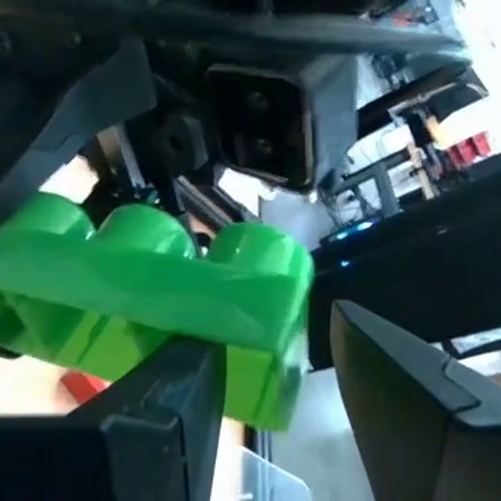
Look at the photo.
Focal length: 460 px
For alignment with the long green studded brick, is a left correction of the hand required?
Yes.
